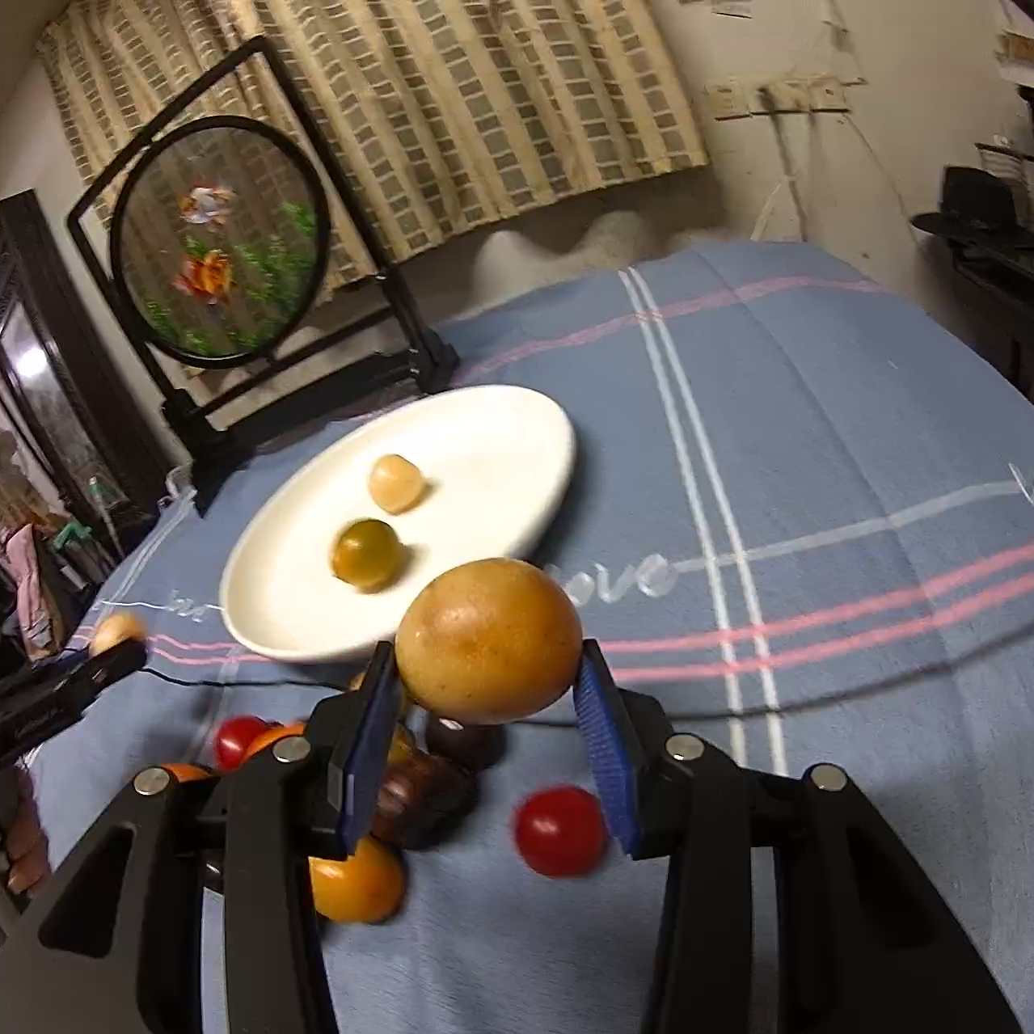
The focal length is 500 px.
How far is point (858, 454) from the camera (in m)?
0.197
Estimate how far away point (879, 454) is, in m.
0.191
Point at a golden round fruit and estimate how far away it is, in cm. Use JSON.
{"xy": [489, 639], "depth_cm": 10.2}
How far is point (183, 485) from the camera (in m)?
1.162
